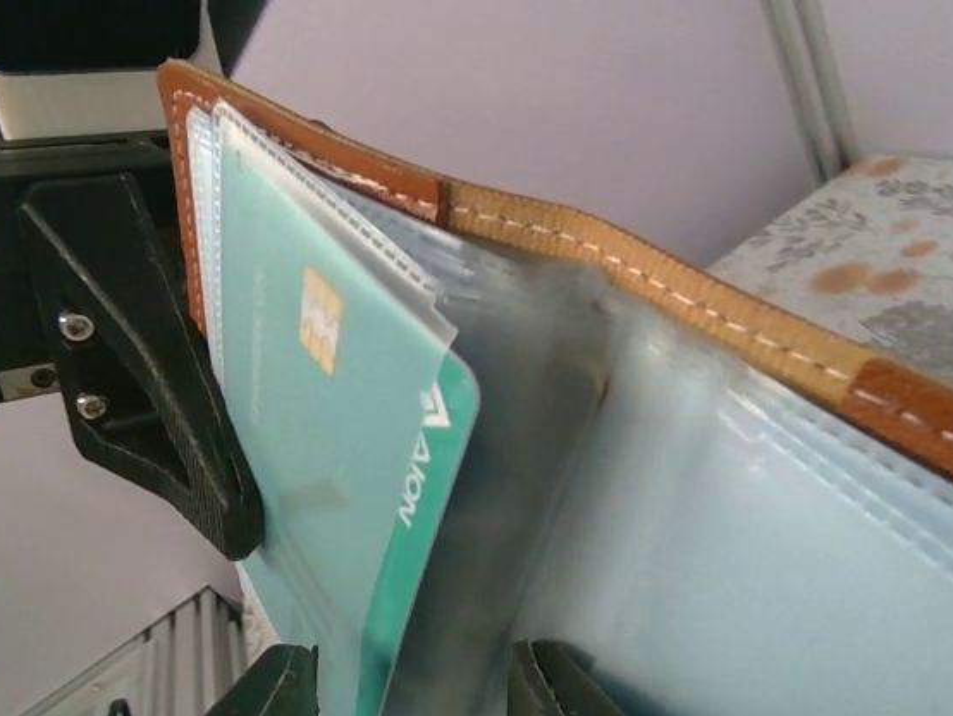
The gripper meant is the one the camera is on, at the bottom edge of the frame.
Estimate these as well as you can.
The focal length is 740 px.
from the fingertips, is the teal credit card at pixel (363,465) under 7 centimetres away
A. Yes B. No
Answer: A. Yes
